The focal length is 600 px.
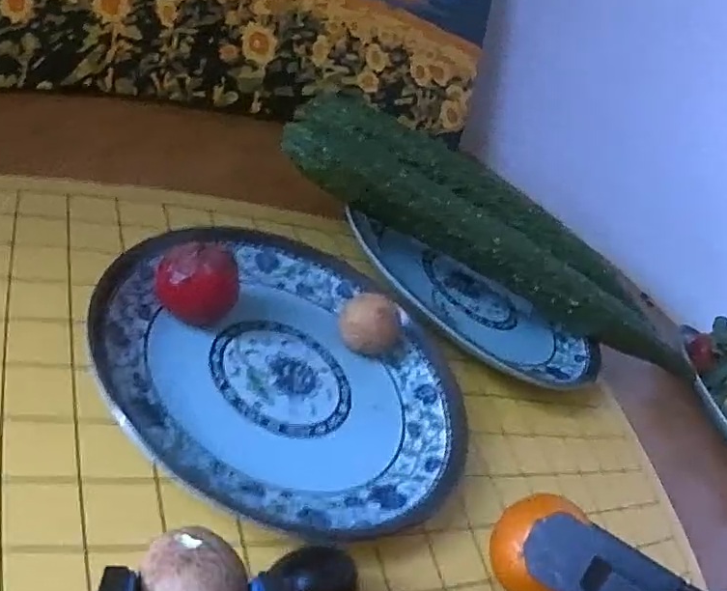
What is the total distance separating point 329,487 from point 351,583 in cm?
4.7

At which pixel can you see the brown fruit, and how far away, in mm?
[192,582], 100 mm

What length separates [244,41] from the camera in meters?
0.403

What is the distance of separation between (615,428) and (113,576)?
315 mm

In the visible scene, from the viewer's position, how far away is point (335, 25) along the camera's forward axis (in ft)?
1.434

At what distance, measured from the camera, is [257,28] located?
1.327 feet

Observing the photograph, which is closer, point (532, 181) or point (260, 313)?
point (260, 313)

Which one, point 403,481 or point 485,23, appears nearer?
point 403,481

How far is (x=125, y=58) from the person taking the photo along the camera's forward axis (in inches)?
14.15

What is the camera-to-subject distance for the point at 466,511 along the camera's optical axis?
0.713 feet

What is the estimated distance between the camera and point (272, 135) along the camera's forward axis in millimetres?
416

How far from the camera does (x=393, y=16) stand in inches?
18.19

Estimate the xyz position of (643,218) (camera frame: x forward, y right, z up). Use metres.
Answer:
(0.574, 0.299, 0.094)

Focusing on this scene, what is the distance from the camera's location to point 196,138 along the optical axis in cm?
36.2

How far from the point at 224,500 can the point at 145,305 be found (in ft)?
0.286

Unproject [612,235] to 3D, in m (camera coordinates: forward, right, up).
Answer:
(0.597, 0.270, 0.076)

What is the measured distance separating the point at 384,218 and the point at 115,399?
0.187 meters
